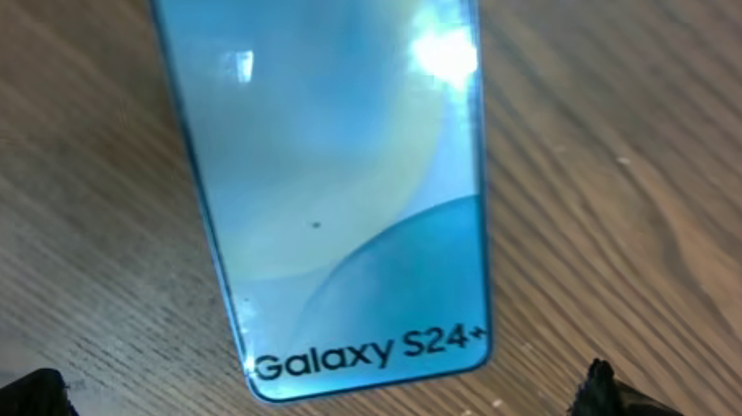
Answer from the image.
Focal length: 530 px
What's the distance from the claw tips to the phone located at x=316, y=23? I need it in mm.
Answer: 85 mm
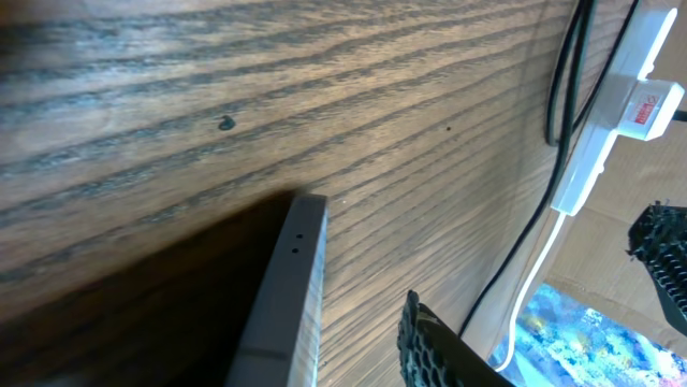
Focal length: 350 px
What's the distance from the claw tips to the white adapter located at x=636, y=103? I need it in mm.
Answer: 352 mm
